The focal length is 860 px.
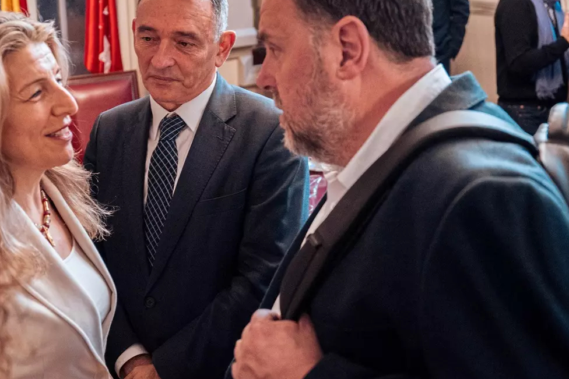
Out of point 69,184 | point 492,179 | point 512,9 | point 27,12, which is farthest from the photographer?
point 27,12

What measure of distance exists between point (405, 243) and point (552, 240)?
0.62ft

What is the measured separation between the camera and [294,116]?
1372mm

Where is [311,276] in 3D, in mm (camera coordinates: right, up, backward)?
(39, -126, -1264)

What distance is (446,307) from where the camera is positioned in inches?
43.0

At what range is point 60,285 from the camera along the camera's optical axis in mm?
1601

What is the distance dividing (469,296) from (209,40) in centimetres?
116

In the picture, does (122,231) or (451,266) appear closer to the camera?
(451,266)

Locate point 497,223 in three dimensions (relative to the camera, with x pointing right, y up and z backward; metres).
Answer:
(0.26, -0.04, -1.08)

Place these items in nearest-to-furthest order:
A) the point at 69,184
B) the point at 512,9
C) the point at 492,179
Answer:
the point at 492,179
the point at 69,184
the point at 512,9

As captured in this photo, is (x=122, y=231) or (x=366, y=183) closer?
(x=366, y=183)

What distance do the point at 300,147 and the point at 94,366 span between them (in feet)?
1.96

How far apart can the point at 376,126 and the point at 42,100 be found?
683 mm

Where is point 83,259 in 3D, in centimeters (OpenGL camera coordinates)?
(-42, -15, -176)

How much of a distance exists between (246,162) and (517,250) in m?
0.99

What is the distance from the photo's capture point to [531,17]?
4.19 meters

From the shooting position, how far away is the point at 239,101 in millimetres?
2080

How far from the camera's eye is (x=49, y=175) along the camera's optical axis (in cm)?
181

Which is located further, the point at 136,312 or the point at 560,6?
the point at 560,6

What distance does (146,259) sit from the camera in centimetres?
199

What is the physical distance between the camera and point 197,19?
206cm

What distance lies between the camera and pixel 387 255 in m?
1.19

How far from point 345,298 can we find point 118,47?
4460mm
